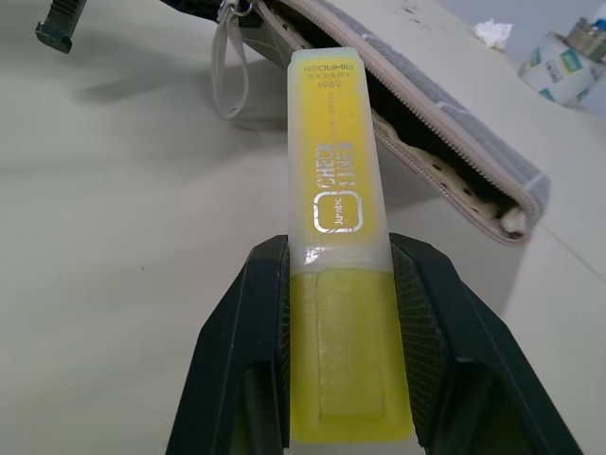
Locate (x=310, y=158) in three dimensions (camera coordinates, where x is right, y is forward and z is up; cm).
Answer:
(0.3, 10.3, 1.9)

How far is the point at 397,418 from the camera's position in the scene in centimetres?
7.2

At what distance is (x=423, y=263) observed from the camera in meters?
0.075

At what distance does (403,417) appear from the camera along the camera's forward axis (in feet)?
0.236

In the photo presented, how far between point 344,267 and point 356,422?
3.1 centimetres

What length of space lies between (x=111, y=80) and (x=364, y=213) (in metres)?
0.186

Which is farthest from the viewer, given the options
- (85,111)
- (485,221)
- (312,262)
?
(85,111)

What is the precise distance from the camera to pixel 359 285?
0.083 meters

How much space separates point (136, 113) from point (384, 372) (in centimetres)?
18.6

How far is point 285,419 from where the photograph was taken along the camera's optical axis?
64 millimetres

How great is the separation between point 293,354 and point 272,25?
0.141 m

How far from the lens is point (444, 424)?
63 mm

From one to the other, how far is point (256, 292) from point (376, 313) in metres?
0.027

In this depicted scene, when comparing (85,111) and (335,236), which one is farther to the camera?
(85,111)

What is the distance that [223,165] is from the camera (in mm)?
196

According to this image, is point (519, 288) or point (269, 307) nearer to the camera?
point (269, 307)

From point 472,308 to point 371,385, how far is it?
0.083 ft

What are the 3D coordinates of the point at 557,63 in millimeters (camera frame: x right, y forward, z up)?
(333, 478, 210)

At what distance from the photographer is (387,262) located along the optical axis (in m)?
0.087

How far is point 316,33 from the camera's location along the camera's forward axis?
150 mm

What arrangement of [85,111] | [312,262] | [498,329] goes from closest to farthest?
1. [498,329]
2. [312,262]
3. [85,111]

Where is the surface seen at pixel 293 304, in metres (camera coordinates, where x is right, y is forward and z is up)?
(-0.001, 0.082, -0.017)

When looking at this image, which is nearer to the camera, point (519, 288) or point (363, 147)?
point (363, 147)
